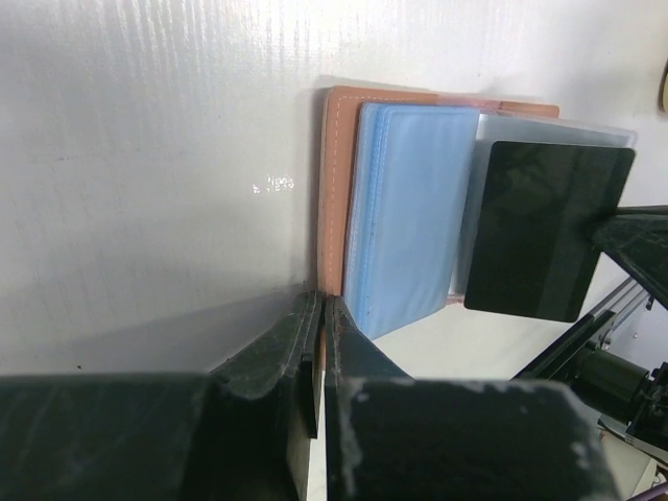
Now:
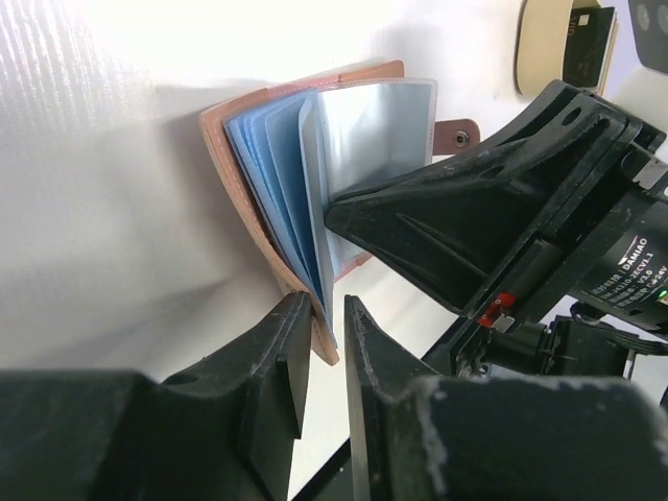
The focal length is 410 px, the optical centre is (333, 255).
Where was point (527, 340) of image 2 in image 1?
[622, 383]
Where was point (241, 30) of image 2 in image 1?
[398, 41]
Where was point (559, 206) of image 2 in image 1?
out of view
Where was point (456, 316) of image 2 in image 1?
[547, 345]
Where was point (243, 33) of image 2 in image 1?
[400, 44]
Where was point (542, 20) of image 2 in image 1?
out of view
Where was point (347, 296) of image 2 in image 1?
moved
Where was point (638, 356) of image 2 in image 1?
out of view
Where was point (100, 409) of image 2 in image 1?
on the gripper
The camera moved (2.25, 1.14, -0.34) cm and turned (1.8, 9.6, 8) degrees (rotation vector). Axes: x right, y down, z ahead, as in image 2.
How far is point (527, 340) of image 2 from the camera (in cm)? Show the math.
In image 1: (622, 383)
Lens distortion: too large to triangulate
Estimated depth ≈ 44.0 cm
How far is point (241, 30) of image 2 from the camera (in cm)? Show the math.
In image 1: (398, 41)
Lens distortion: small
Without the rotation = (398, 41) rotated by (-1.8, -9.6, -8) degrees = (300, 56)
Disparity in x = 300 - 241 = 59 px
Pixels from centre = 300 - 333 = -33 px
Depth = (focal length * move right - pixels from centre * move ahead) / disparity = (410 * 2.25 - (-33) * (-0.34)) / 59 = (922.5 - 11.22) / 59 = 911.28 / 59 = 15.4 cm
